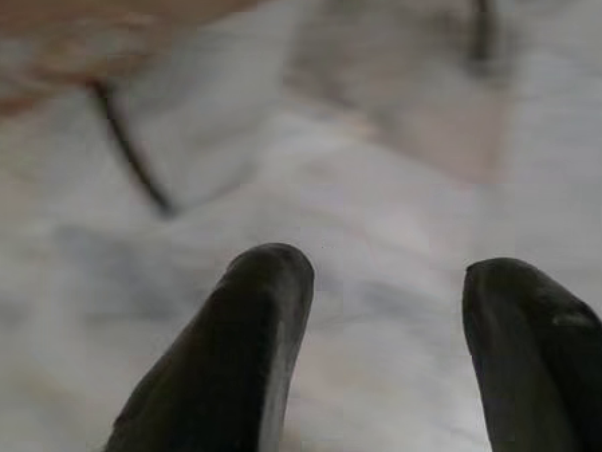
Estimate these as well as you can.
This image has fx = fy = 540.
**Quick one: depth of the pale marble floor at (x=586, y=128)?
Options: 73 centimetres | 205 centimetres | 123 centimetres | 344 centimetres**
73 centimetres

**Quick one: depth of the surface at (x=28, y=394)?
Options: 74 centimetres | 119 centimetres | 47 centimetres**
74 centimetres

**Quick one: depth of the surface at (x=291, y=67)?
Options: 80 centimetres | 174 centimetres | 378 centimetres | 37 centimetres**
80 centimetres

